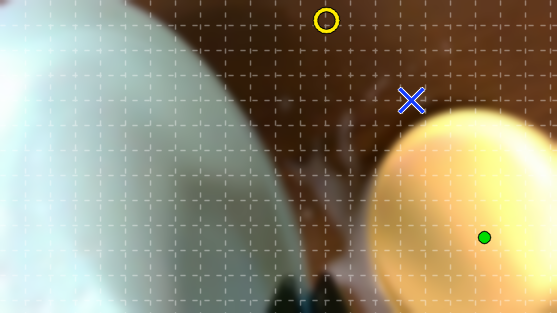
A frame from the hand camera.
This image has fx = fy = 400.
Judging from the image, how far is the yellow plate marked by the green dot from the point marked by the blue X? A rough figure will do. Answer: My estimate is 12 cm.
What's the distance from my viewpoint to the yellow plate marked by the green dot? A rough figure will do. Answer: Roughly 30 cm from the viewpoint.
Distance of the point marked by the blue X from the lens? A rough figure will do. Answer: That's 32 cm.
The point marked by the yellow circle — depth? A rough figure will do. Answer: 33 cm.
